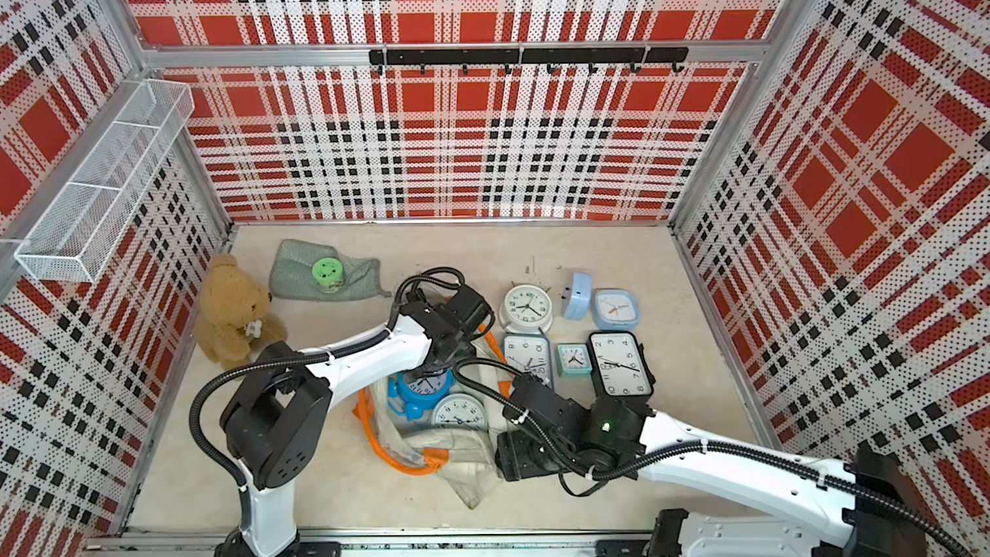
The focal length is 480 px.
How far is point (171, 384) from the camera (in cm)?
100.6
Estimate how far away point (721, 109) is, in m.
1.020
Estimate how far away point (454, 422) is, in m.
0.861
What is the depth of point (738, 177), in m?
1.034
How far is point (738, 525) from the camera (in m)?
0.573
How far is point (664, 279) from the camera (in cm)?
112.6
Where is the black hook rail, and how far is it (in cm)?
(636, 56), 90.5 cm
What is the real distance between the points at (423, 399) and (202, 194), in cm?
72.0
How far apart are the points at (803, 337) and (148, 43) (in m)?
1.312
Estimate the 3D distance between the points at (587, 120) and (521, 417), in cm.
73.7
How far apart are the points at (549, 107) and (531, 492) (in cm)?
76.6
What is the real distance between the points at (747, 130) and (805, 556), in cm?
83.5
